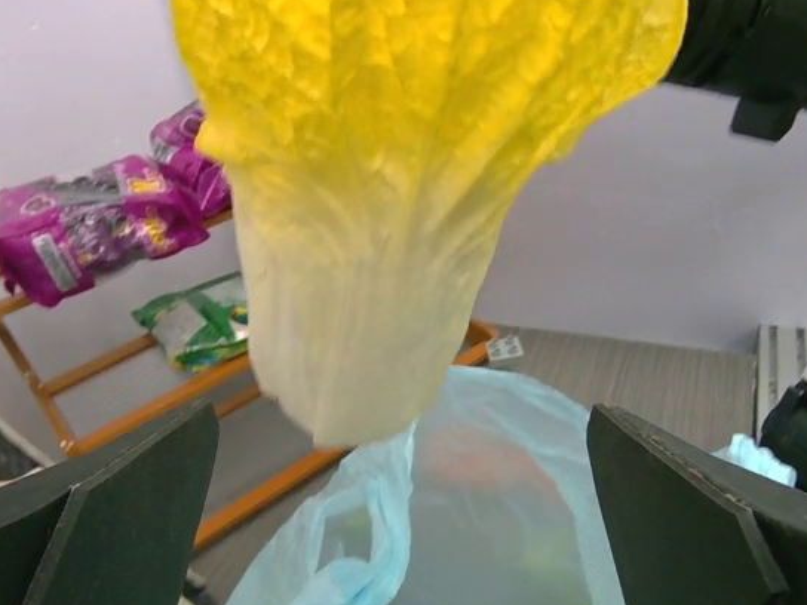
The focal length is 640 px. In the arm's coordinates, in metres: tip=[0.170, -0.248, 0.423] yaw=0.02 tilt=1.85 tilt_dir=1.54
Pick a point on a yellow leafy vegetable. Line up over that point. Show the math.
Yellow leafy vegetable: pixel (396, 94)
Spot straight below the gripper: below the picture
Offset right in the picture ~ 0.011 m
Offset up in the picture ~ 0.016 m
Picture right, in the arm's axes = (cos(yaw), sin(yaw)) = (cos(0.02), sin(0.02)) = (1.000, 0.020)
Picture up, in the arm's axes = (-sin(yaw), cos(yaw)) = (-0.020, 1.000)
Move = offset right * picture right + offset up * picture up = 0.011 * (1.000, 0.020) + 0.016 * (-0.020, 1.000) = (0.011, 0.016) m
Target = tip + move = (0.170, -0.248) + (0.011, 0.016) = (0.181, -0.232) m
Length of the move = sqrt(0.011**2 + 0.016**2) = 0.019 m
Already lined up (within 0.02 m)? 0.019 < 0.02, so yes
